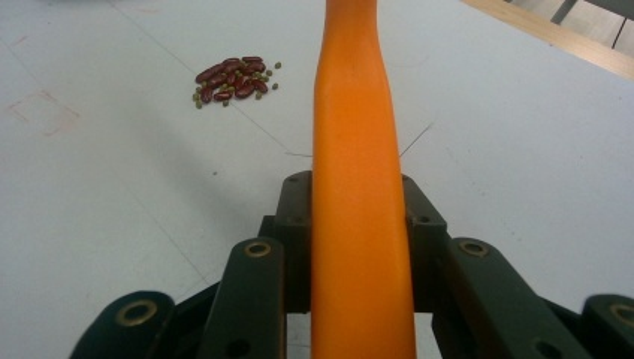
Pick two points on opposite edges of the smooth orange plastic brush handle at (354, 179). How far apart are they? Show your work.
Actual span: about 2.3 cm
Edge pixels: (313, 179), (401, 179)
Apparent span = 401 - 313 = 88 px
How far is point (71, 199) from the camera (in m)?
0.189
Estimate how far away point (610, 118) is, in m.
0.274
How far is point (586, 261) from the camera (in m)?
0.196
